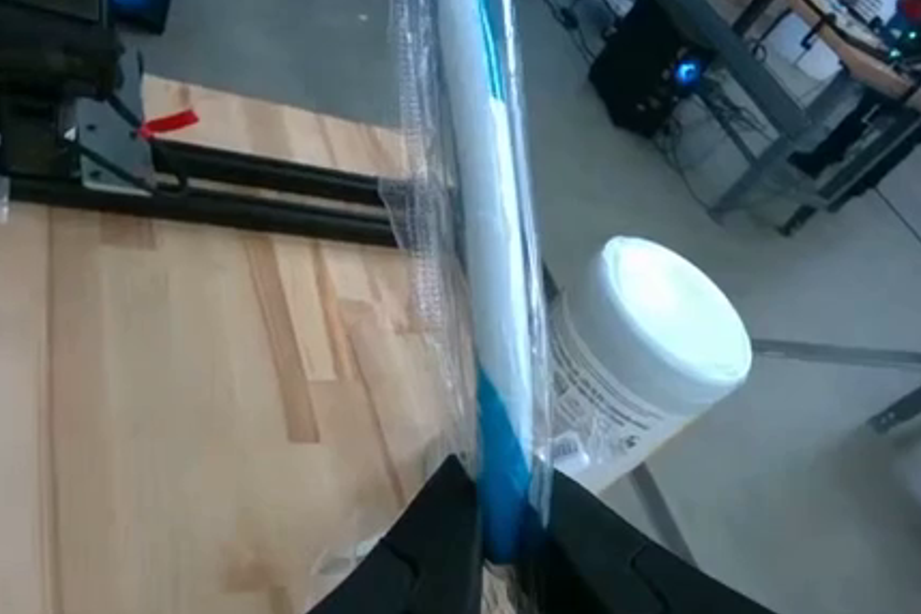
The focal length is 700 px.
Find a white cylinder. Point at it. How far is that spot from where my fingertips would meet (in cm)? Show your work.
Where the fingertips would meet: at (506, 492), depth ~ 10.9 cm
White cylinder: at (649, 333), depth ~ 35.4 cm
Ahead = object depth - fingertip depth = 35.4 - 10.9 = 24.5 cm
Right of the fingertips ~ 9.6 cm
Down from the fingertips ~ -3.8 cm
Straight-line distance = sqrt(ahead**2 + right**2 + down**2) = sqrt(24.5**2 + 9.6**2 + (-3.8)**2) = 26.6 cm
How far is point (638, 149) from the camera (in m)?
3.308
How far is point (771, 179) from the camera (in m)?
3.227
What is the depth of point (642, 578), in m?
0.068
